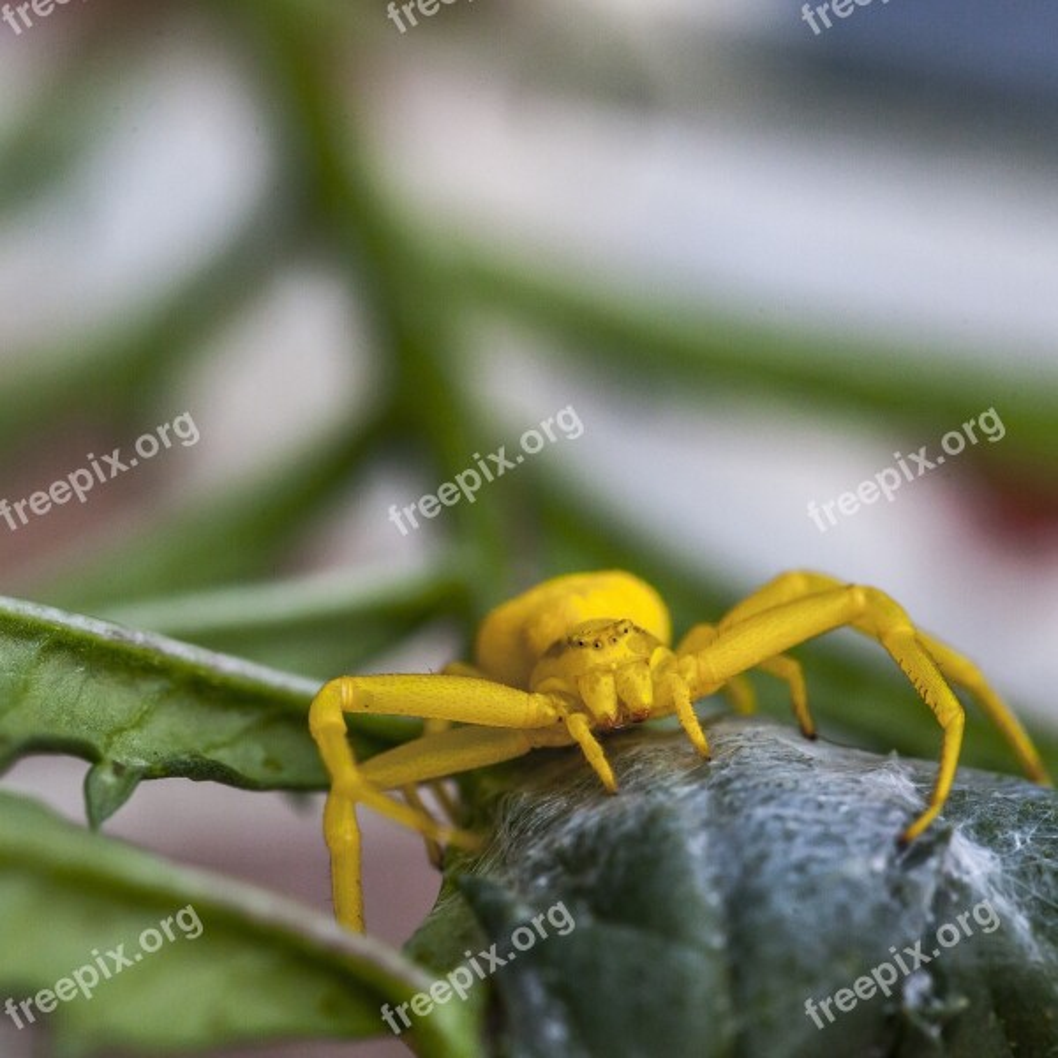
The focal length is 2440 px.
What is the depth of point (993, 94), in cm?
12.2
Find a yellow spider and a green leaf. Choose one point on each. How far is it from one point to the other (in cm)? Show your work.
Yellow spider: pixel (607, 688), depth ≈ 6.6 cm
Green leaf: pixel (304, 616), depth ≈ 8.2 cm
Offset across the image ≈ 1.0 cm
Depth offset = 8.2 - 6.6 = 1.6 cm
Distance = sqrt(offset across the image^2 + depth offset^2) = sqrt(1.0^2 + 1.6^2) = 1.9 cm
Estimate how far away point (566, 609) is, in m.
0.070
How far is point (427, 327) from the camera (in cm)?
10.6
